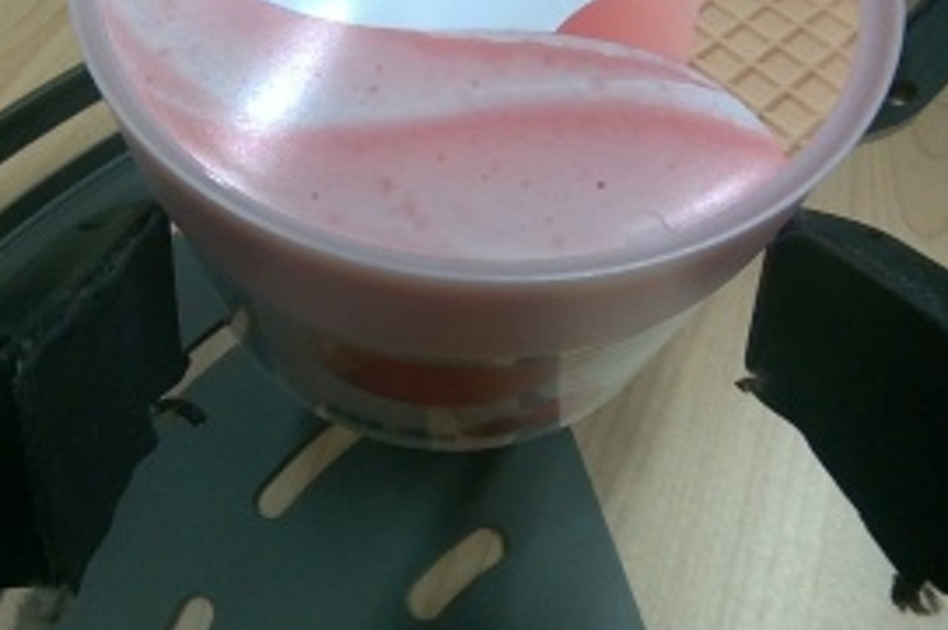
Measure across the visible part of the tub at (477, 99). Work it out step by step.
True size ≈ 6.6 cm
Opposite edges: (124, 126), (865, 126)
Size in pixels = 865 - 124 = 741 px
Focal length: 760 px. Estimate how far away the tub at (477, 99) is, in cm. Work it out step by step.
Depth = focal length · true size / size in pixels = 760 · 6.6 / 741 = 6.8 cm
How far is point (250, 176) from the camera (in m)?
0.064
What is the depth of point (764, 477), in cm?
17.1
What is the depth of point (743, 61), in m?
0.070
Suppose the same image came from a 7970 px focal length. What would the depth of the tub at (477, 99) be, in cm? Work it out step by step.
Depth = focal length · true size / size in pixels = 7970 · 6.6 / 741 = 71.0 cm
